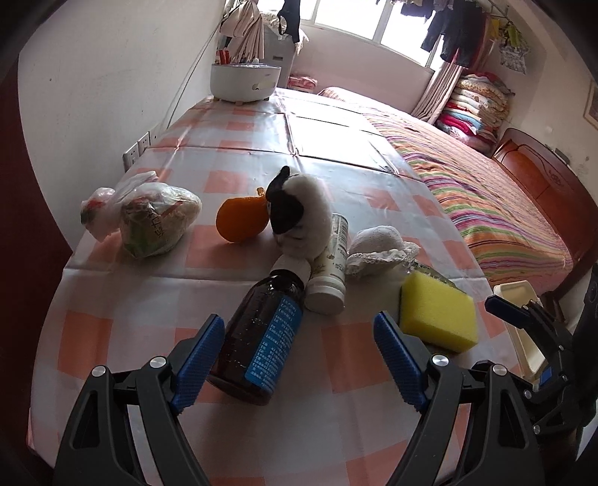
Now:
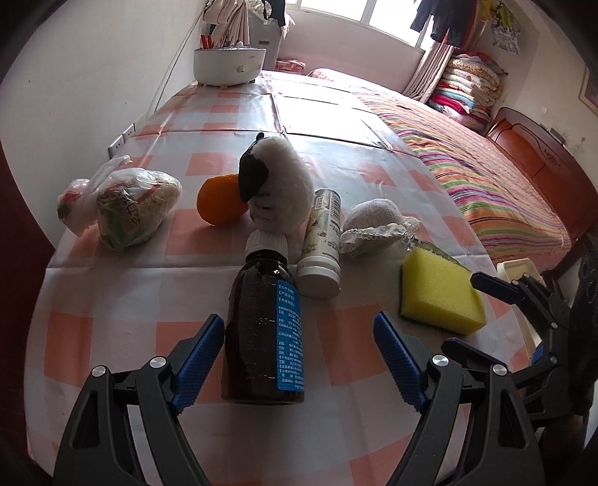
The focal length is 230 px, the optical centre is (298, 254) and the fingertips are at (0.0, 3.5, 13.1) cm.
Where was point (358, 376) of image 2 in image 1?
[358, 385]
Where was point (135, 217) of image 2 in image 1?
[158, 230]
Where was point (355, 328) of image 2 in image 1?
[356, 342]
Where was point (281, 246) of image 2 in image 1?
[303, 269]
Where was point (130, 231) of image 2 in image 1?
[153, 243]
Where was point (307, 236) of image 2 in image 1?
[317, 258]
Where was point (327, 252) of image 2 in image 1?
[334, 273]
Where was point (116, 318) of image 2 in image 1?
[135, 322]
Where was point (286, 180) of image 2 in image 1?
[316, 214]
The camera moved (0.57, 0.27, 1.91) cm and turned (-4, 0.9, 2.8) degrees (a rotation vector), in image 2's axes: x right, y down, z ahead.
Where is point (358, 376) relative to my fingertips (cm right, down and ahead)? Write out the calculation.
Match in image 1: (358, 385)
Lens distortion: too large to triangulate
Depth ≈ 14.0 cm
Right of the camera ≈ 4.2 cm
Down from the camera ≈ 8.5 cm
From the fingertips = (right, down, depth) - fingertips = (4.2, 8.5, 14.0) - (0.0, 3.5, 13.1) = (4.2, 5.0, 0.9) cm
Between the fingers? no
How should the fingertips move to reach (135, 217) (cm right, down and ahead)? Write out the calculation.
Match in image 1: (158, 230)
Lens distortion: too large to triangulate
Depth ≈ 14.4 cm
Right of the camera ≈ -12.7 cm
Down from the camera ≈ -2.9 cm
From the fingertips = (right, down, depth) - fingertips = (-12.7, -2.9, 14.4) - (0.0, 3.5, 13.1) = (-12.7, -6.4, 1.3) cm
Between the fingers? no
